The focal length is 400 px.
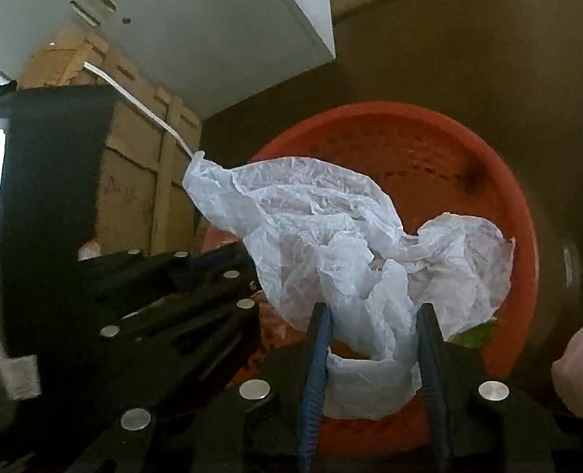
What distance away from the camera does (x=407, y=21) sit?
104.8cm

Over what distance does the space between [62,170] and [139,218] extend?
904mm

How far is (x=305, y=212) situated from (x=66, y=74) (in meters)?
0.825

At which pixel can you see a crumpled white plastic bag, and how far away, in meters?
[353,242], 0.137 meters

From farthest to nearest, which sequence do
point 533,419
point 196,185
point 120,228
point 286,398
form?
point 120,228, point 196,185, point 286,398, point 533,419

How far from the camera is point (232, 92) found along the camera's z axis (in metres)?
1.159

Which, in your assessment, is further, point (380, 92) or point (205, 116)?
point (205, 116)

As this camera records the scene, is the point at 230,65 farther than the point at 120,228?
Yes

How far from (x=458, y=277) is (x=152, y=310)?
0.382 feet

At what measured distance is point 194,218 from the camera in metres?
1.107

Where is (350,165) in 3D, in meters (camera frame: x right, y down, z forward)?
(0.041, -0.049, 0.271)

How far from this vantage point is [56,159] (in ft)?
0.266

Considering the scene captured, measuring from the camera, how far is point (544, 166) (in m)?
0.687

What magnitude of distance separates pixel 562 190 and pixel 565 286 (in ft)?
0.657

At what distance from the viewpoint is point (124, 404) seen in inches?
3.52

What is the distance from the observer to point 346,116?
241 mm

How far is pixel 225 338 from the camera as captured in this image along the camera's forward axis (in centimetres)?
12.9

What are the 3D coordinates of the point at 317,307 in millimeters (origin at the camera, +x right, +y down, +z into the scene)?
(8, 23, 125)
